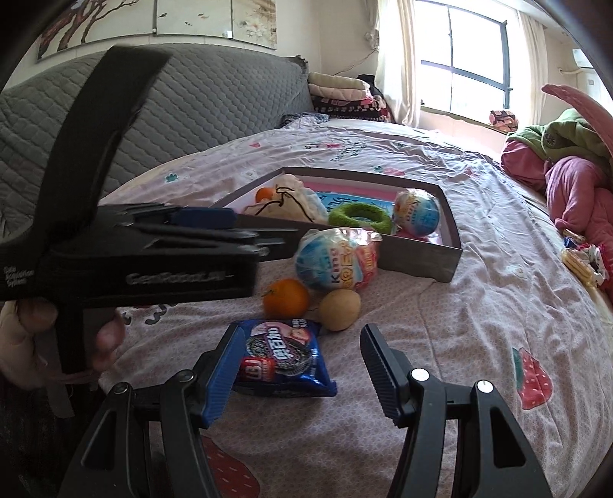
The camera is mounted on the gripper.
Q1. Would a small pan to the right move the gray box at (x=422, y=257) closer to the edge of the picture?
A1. no

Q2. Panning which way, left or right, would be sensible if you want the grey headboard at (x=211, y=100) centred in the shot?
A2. left

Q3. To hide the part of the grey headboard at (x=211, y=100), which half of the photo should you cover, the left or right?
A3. left

